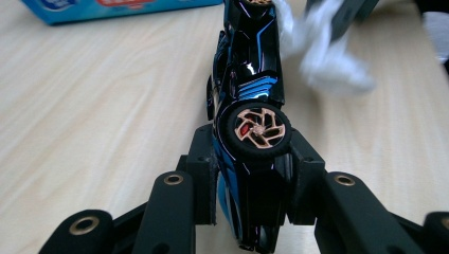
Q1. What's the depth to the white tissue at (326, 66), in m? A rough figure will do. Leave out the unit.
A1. 0.12

